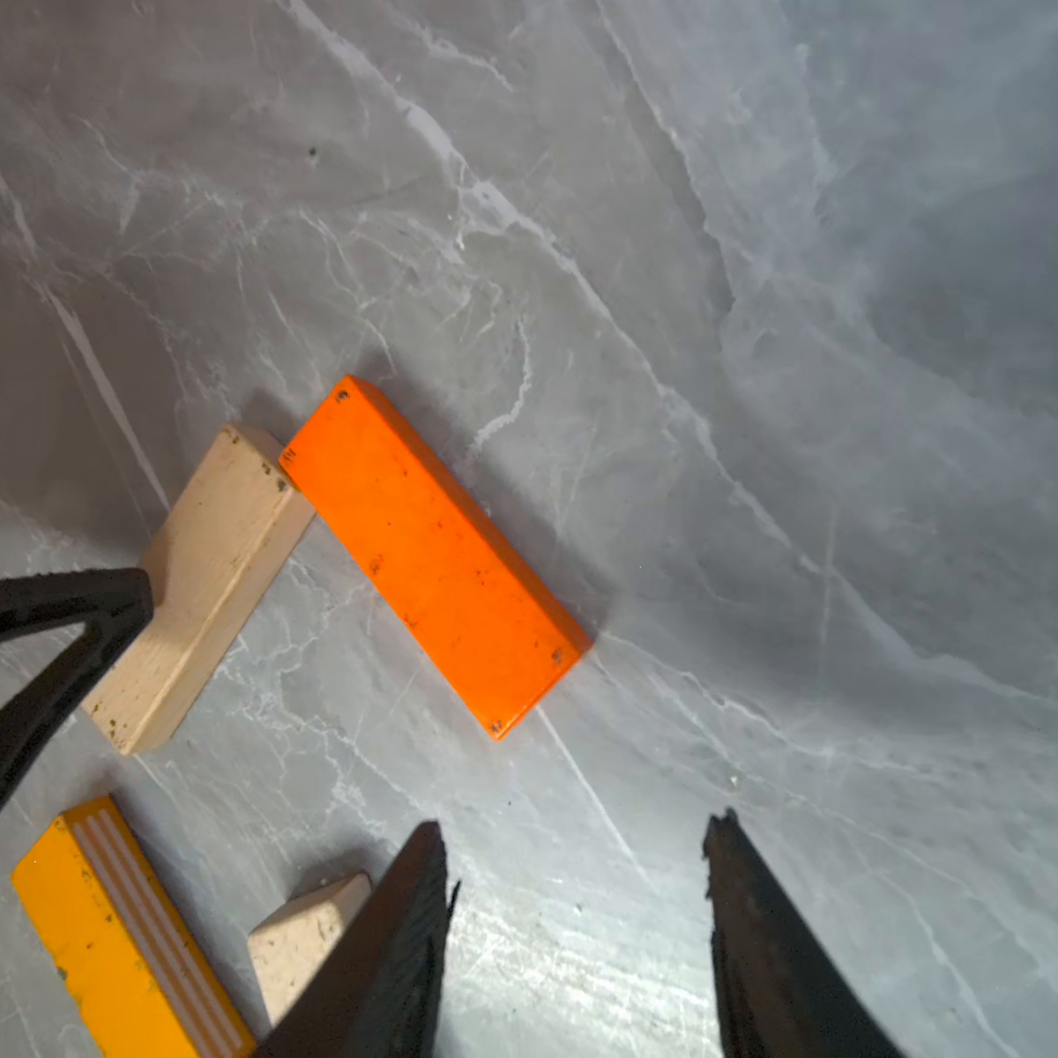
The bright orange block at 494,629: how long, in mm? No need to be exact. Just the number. 90
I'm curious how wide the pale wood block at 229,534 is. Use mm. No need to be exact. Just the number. 34
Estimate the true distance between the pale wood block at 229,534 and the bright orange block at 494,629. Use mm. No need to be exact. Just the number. 80
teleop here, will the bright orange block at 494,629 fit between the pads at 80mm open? Yes.
